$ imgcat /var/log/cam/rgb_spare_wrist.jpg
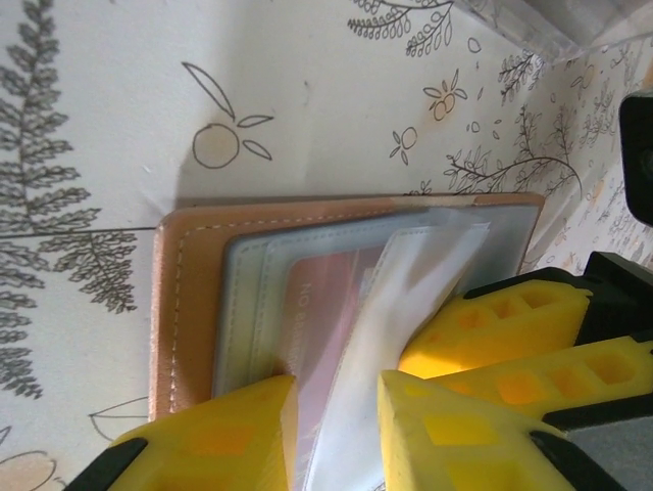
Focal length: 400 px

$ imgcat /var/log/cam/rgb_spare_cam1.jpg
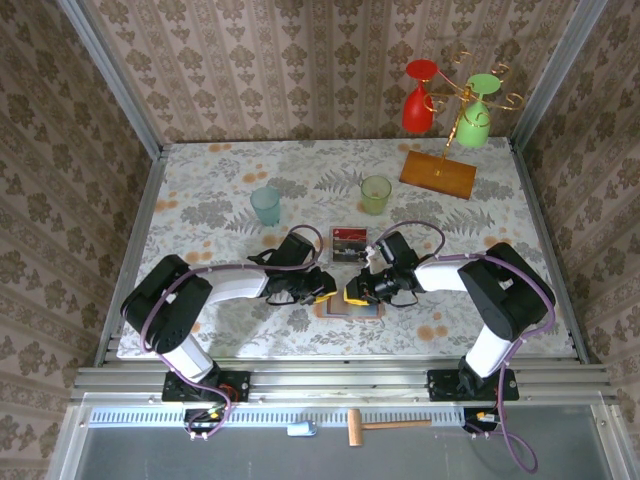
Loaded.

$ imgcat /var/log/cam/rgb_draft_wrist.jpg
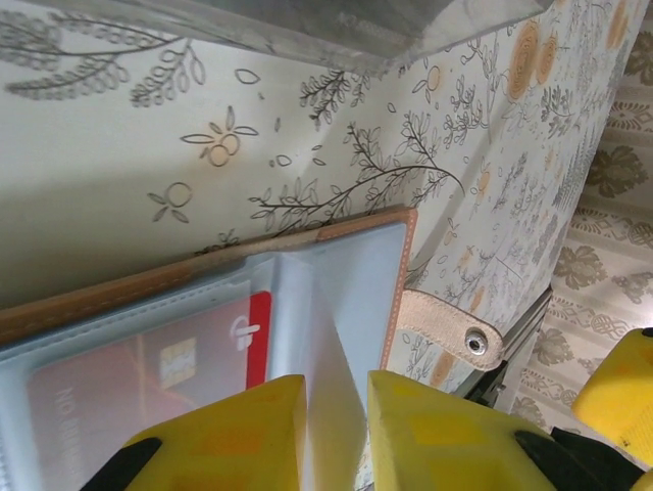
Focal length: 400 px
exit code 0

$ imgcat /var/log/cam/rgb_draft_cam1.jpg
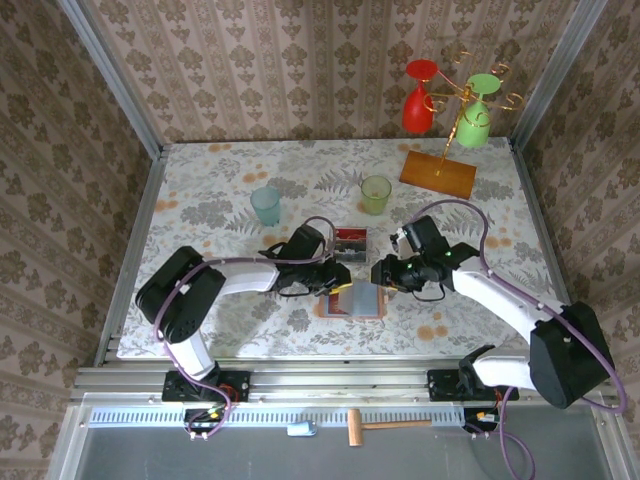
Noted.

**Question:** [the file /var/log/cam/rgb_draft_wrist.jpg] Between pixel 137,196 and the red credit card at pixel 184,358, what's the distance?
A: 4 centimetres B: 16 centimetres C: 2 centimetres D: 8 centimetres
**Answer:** A

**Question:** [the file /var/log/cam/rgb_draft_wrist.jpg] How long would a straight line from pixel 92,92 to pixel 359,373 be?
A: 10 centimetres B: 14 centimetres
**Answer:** B

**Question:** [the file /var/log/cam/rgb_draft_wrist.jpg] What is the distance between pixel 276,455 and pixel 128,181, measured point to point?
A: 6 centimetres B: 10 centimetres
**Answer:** A

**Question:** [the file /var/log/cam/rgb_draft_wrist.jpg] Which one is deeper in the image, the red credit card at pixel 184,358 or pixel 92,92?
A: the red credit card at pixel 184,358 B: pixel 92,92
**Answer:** A

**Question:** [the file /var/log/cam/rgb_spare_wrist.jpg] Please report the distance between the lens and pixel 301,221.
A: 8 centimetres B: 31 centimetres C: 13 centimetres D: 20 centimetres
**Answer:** A

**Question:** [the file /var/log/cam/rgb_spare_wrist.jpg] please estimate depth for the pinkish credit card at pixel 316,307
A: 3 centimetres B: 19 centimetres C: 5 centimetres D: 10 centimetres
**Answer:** D

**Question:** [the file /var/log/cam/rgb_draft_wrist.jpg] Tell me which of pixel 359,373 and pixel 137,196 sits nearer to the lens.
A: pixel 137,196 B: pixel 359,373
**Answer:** A

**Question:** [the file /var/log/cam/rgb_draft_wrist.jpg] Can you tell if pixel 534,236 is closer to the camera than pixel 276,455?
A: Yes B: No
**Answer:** B

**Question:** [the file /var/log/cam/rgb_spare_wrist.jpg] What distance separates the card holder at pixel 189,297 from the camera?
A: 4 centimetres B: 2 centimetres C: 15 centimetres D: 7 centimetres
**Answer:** D

